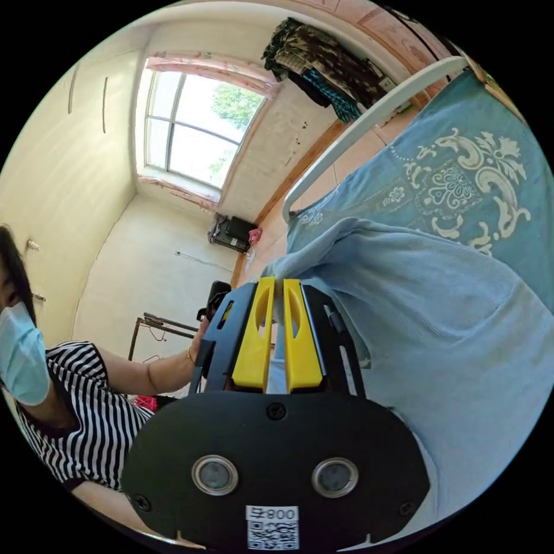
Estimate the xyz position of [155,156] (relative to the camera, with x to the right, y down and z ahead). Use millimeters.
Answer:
(-2758, -2780, 2631)

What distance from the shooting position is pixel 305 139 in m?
2.092

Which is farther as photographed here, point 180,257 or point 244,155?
point 180,257

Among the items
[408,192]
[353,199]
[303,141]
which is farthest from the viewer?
[303,141]

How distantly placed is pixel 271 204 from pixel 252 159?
1.093m

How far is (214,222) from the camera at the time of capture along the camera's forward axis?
3927 millimetres

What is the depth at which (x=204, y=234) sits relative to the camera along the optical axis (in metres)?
4.043

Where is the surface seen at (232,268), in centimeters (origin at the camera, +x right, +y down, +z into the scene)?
(-115.0, -21.3, 424.8)

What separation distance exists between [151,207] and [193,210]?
1.175m

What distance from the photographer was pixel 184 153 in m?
2.641

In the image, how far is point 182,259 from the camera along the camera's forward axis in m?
3.627

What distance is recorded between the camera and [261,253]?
3.286 meters

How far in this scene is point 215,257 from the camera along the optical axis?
4.070m

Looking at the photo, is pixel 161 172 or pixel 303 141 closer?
pixel 303 141

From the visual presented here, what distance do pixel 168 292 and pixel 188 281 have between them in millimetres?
556

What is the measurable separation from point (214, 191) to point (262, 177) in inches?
55.40

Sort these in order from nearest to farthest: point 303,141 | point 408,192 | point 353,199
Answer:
point 408,192 → point 353,199 → point 303,141

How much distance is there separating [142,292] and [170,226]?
1.741 metres

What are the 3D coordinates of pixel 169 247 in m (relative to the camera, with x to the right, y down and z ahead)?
(-2.591, -0.748, 3.517)

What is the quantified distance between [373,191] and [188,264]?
4104 millimetres

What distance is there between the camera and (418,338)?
6.72 inches

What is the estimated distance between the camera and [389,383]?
18.0 centimetres

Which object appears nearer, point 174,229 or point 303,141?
point 303,141
